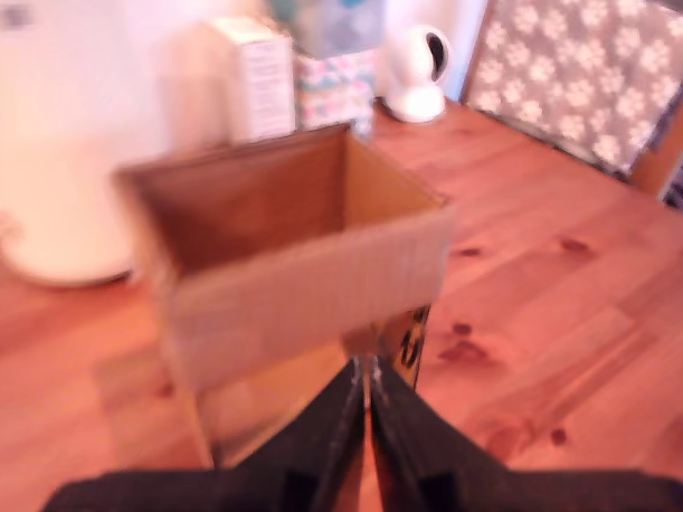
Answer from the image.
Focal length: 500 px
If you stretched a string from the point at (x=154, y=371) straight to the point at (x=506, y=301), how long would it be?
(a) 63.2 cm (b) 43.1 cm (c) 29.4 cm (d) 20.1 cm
c
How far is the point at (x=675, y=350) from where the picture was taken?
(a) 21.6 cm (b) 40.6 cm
b
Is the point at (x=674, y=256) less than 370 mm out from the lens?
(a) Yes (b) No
b
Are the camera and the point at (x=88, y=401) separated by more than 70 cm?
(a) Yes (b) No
b
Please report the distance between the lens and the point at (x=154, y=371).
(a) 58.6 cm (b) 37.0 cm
b
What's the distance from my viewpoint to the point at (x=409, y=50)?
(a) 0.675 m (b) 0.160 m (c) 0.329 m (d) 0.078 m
a
